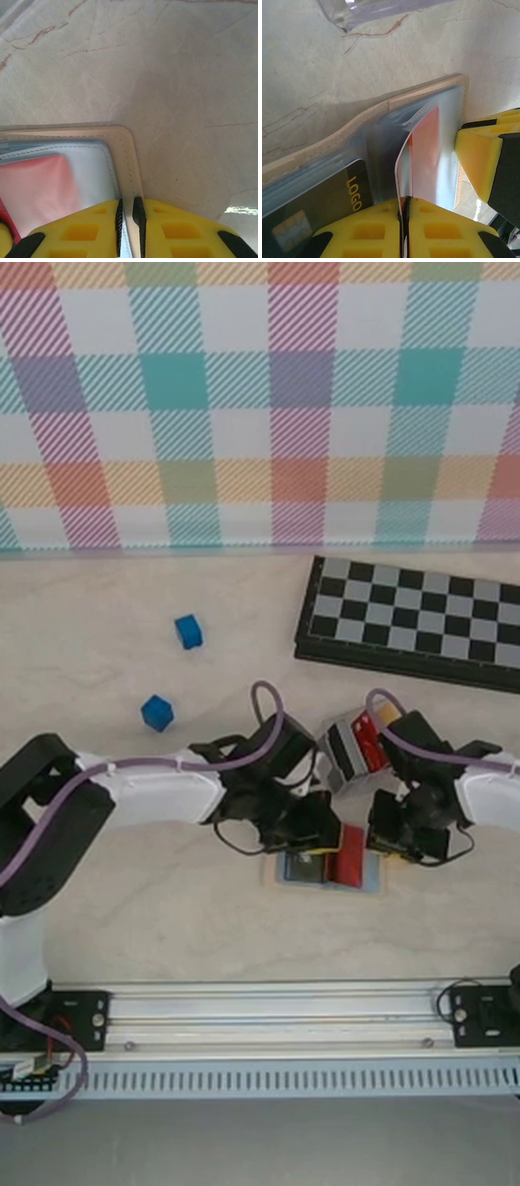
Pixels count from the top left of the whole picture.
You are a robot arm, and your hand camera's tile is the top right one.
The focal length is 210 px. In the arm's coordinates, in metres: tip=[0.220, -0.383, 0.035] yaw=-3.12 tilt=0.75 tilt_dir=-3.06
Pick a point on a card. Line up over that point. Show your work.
Card: at (417, 162)
Where the gripper would land: (385, 194)
Gap right in the image ~ 0.020 m
Gap up in the image ~ 0.011 m
Image right, in the arm's axes = (cos(yaw), sin(yaw)) = (cos(-3.12), sin(-3.12)) = (-1.000, -0.022)
Image up, in the arm's axes = (-sin(yaw), cos(yaw)) = (0.022, -1.000)
Move = gap right * image right + gap up * image up = 0.020 * (-1.000, -0.022) + 0.011 * (0.022, -1.000) = (-0.020, -0.011) m
Target = tip + move = (0.220, -0.383) + (-0.020, -0.011) = (0.200, -0.394) m
Distance to move = sqrt((-0.020)**2 + (-0.011)**2) = 0.023 m
Lined up already (within 0.02 m)? 0.023 >= 0.02, so no
